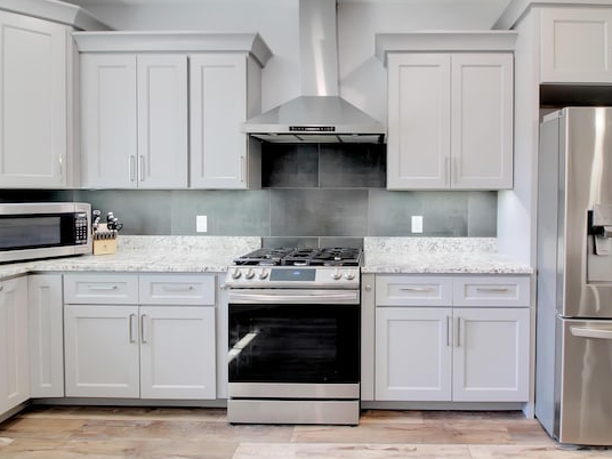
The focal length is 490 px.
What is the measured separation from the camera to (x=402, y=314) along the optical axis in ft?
9.20

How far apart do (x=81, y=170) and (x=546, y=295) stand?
288 cm

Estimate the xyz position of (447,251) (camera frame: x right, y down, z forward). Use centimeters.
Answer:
(97, 15, 342)

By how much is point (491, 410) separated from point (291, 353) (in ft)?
4.07

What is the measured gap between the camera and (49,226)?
116 inches

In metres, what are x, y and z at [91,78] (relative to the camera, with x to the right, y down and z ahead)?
(-1.36, -0.96, 3.12)

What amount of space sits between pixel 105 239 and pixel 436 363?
2228 millimetres

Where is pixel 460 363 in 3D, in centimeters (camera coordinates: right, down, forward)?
(88, 76, 281)

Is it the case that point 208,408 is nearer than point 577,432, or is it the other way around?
point 577,432

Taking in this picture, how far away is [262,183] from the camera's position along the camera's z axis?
3.48m

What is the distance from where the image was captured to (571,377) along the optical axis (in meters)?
2.50

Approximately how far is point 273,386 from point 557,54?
243 cm

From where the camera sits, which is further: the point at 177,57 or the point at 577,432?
the point at 177,57

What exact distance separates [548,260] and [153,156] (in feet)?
7.90

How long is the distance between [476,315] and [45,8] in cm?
310

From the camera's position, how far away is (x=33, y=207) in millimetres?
2862

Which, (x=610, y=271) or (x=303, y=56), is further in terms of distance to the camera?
(x=303, y=56)

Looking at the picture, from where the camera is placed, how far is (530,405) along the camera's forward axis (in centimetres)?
282

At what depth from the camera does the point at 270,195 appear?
3.49 meters

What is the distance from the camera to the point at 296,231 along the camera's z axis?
11.4 ft

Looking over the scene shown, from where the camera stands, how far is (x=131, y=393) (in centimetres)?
283
